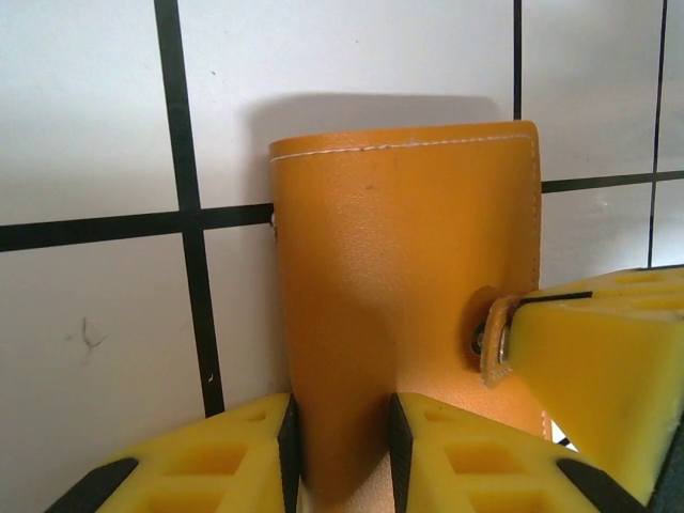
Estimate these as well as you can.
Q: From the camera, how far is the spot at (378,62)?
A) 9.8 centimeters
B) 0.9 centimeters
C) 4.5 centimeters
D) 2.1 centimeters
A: A
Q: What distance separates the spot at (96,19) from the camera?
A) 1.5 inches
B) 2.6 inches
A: B
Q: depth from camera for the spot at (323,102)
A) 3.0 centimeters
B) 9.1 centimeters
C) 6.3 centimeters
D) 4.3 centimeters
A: B
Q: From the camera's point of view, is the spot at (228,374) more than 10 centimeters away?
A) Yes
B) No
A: B
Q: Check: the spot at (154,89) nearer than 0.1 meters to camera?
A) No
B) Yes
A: B
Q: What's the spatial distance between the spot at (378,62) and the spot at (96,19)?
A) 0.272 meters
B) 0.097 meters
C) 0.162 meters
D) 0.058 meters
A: D
